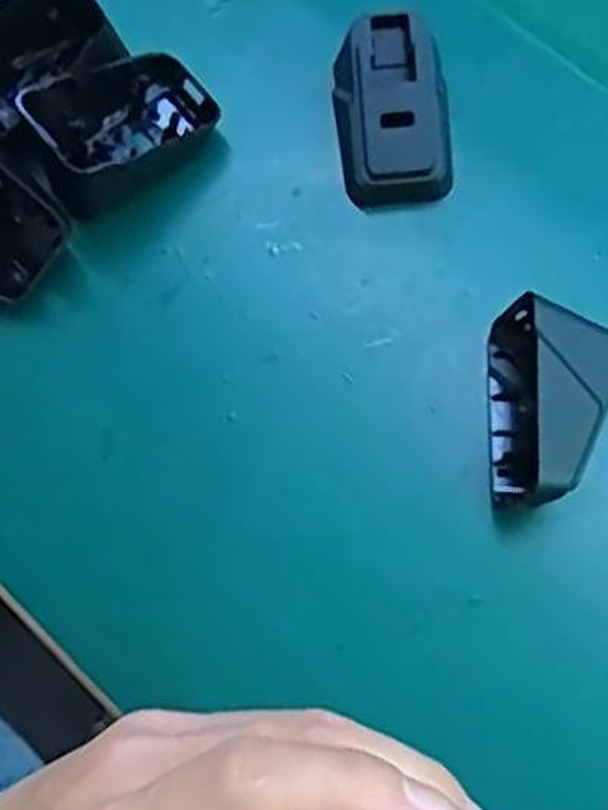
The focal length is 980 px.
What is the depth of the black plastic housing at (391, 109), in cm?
37.2
